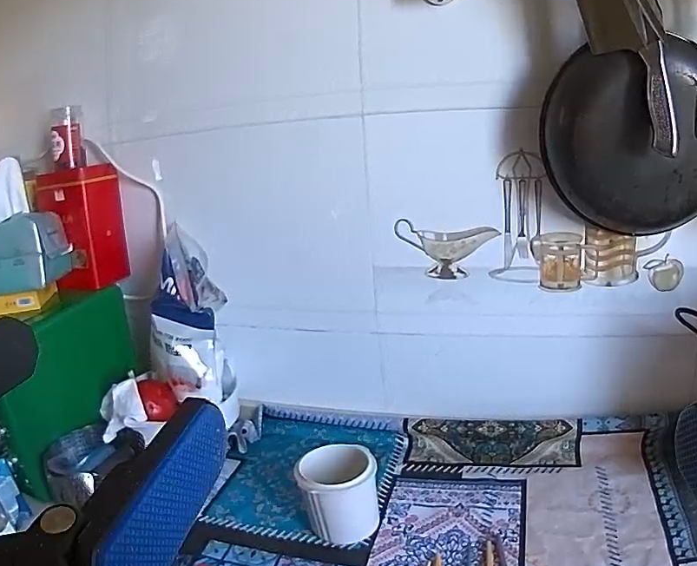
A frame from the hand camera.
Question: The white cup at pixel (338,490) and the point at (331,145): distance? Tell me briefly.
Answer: Just about 16.6 inches.

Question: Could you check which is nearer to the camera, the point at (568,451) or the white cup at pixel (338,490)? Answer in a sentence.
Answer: The white cup at pixel (338,490) is in front.

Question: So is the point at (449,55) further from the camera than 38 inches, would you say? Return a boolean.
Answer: false

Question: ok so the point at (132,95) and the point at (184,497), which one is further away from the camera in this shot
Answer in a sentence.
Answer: The point at (132,95), it's more distant.

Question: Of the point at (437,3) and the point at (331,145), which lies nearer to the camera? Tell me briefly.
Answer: The point at (437,3), by the look of it.

